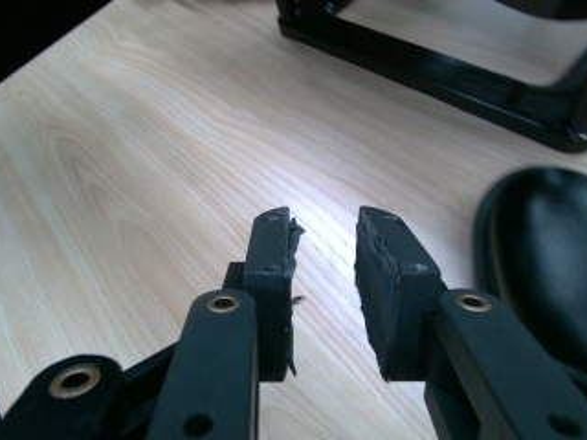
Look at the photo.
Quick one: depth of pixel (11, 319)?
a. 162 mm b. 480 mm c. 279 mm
c

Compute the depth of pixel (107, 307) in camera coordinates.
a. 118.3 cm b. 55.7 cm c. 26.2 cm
c

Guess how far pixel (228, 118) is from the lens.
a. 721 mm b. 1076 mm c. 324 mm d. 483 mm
c

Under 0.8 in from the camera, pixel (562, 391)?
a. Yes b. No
b

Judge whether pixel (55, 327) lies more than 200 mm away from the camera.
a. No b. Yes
b

